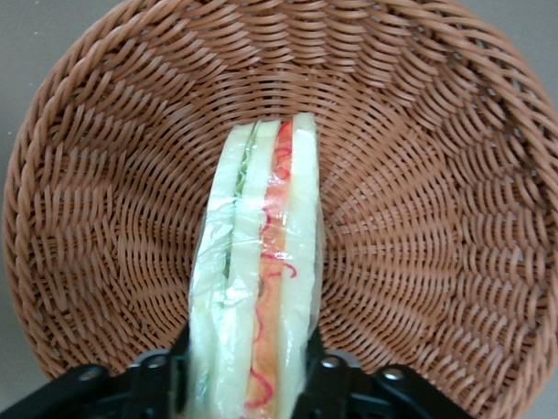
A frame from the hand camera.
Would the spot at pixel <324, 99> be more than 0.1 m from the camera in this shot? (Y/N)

Y

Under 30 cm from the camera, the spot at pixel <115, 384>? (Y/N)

Y

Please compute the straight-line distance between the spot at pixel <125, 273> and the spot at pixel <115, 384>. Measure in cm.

about 13.0 cm

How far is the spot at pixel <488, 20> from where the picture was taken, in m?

about 0.198 m

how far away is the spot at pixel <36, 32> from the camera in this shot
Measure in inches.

about 8.7 in

